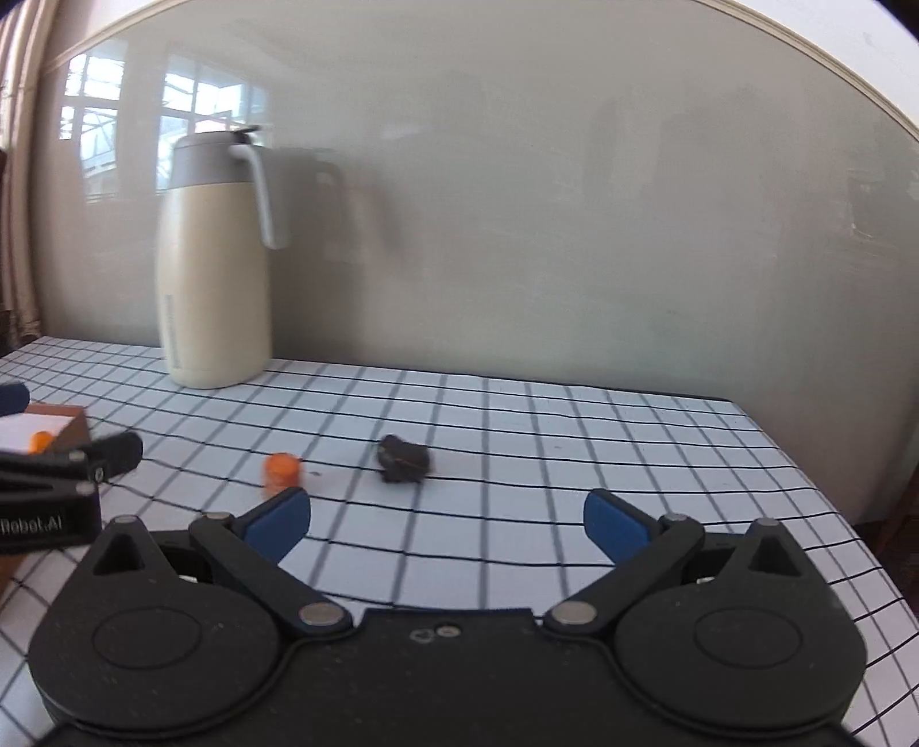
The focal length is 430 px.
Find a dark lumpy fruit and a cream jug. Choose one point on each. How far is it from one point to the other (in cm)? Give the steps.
Dark lumpy fruit: at (404, 458), depth ≈ 29.1 cm
Cream jug: at (215, 259), depth ≈ 36.8 cm
Offset in the image plane ≈ 27.0 cm
Depth offset = 36.8 − 29.1 = 7.7 cm
Total distance = √(offset in the image plane² + depth offset²) = √(27.0² + 7.7²) = 28.1 cm
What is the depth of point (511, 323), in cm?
50.9
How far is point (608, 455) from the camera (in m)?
0.36
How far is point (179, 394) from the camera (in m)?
0.40
